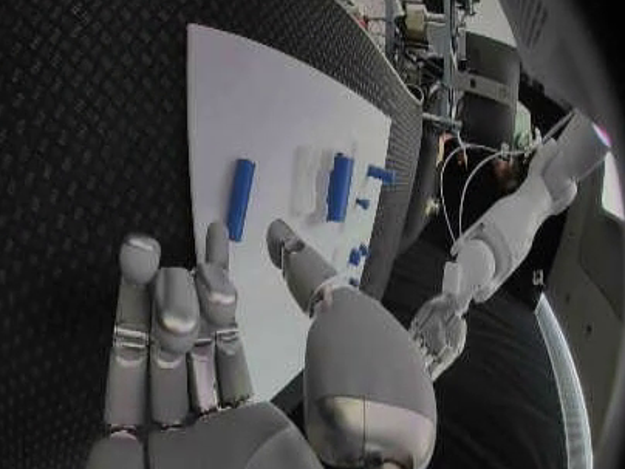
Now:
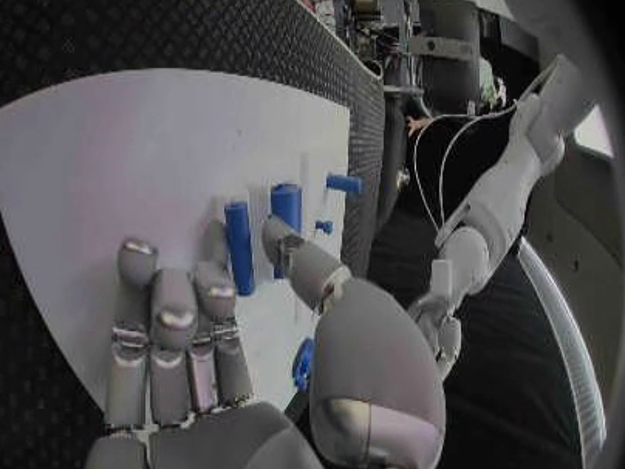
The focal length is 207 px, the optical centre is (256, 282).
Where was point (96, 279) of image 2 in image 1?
[226, 157]
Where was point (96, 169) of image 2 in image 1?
[243, 91]
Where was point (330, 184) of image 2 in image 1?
[370, 174]
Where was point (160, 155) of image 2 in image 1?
[276, 102]
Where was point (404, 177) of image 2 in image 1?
[434, 206]
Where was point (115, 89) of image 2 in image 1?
[260, 51]
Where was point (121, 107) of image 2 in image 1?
[261, 63]
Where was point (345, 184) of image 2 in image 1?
[383, 175]
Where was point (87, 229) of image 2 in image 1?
[230, 123]
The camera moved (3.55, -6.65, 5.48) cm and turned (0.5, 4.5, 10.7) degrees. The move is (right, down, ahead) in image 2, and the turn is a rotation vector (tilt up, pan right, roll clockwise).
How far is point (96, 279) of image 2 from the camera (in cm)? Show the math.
In image 1: (226, 157)
Lens distortion: too large to triangulate
Estimated depth ≈ 8.8 cm
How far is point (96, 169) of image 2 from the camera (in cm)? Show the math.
In image 1: (243, 91)
Lens distortion: too large to triangulate
Estimated depth ≈ 7.6 cm
